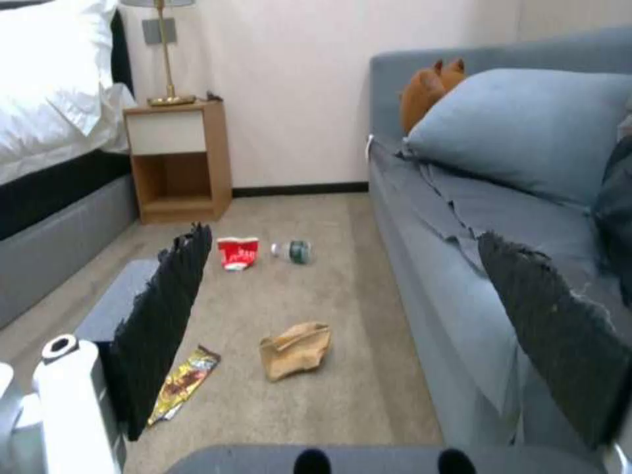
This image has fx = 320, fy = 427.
**Pixel (538, 47) is how far from the camera?**
130.8 centimeters

**Out of pixel (348, 109) and pixel (44, 84), which is closer in?**
pixel (44, 84)

**What depth would a depth sensor at the camera report for pixel (340, 439)?**
65.1 centimeters

**i need the depth for pixel (146, 336)**
7.6 centimeters

**how far is pixel (44, 84) from pixel (348, 109) in real life**
133.8 centimeters

**depth from camera for pixel (14, 189)**
104.3 centimeters

